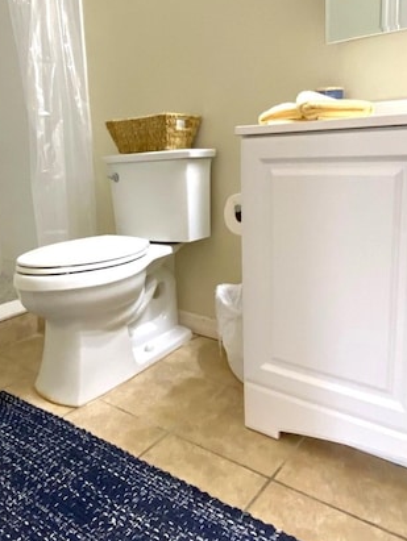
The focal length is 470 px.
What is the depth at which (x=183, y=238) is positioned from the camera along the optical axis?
1606 mm

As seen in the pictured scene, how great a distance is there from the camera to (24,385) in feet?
5.06

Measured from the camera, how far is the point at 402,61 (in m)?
1.27

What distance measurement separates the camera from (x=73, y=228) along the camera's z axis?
6.31 feet

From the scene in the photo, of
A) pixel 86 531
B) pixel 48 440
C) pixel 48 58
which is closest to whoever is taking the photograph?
pixel 86 531

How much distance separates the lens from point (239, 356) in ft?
4.81

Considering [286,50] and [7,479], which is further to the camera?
[286,50]

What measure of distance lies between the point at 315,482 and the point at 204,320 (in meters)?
0.82

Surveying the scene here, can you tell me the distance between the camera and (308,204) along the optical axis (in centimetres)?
103

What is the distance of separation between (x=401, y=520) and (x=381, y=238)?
1.87 feet

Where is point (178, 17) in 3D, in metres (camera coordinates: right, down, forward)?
(-0.09, -0.92, 1.62)

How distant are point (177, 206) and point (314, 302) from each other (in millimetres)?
665

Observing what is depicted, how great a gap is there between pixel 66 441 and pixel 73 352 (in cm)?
26

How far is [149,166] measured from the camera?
1.58 metres

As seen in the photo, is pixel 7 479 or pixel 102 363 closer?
pixel 7 479

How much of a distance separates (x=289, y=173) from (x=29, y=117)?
4.05 ft

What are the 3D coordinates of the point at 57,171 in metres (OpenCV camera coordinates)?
(-0.61, -0.41, 1.86)

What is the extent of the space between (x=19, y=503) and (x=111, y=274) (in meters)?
0.58

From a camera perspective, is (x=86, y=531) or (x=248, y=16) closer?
(x=86, y=531)

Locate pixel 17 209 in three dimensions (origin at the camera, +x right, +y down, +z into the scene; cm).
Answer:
(-100, -33, 243)

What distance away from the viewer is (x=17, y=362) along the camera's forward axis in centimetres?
170

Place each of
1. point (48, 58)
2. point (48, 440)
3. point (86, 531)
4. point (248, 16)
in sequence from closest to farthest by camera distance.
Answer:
point (86, 531) < point (48, 440) < point (248, 16) < point (48, 58)

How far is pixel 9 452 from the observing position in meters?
1.21
